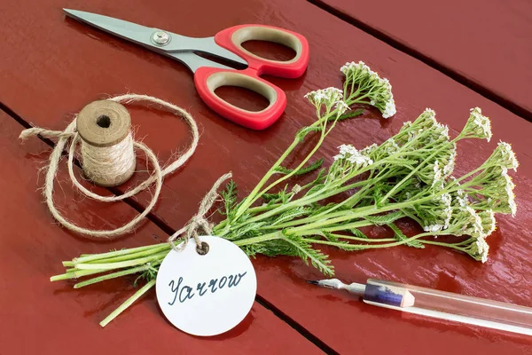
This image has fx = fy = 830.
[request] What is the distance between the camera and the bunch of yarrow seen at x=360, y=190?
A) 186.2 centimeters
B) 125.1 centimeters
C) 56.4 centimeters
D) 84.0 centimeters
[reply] C
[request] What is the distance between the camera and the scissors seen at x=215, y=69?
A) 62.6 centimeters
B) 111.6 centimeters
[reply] A
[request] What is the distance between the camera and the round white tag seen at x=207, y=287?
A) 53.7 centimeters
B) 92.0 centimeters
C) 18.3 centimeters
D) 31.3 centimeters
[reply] A
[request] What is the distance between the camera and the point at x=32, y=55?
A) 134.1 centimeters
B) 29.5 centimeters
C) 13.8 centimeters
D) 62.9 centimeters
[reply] D
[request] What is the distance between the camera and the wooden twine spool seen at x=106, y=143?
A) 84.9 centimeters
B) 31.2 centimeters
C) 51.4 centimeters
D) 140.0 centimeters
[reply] C
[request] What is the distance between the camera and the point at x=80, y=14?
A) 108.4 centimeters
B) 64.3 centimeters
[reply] B
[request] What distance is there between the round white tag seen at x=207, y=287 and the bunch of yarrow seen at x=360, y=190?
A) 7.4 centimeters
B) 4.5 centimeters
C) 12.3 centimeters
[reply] C
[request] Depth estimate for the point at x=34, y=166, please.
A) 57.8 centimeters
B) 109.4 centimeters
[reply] A
